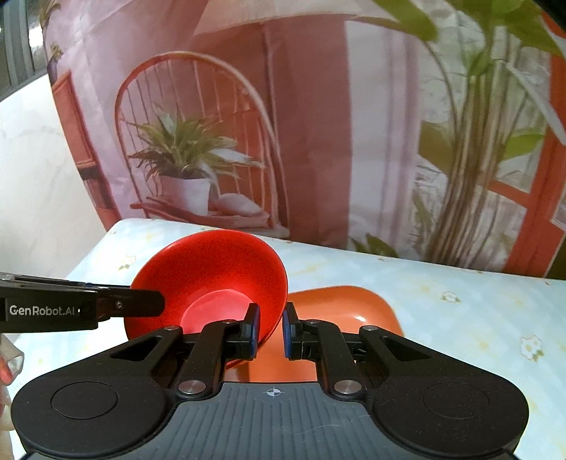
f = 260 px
more distant: the surface at <174, 194> or the surface at <390, 37> - The surface at <174, 194>
the surface at <295, 338> camera range - 9 cm
range to the surface at <384, 196> - 37 cm
more remote of the surface at <98, 172> and the surface at <162, 302> - The surface at <98, 172>
the surface at <91, 272> camera depth - 41 cm
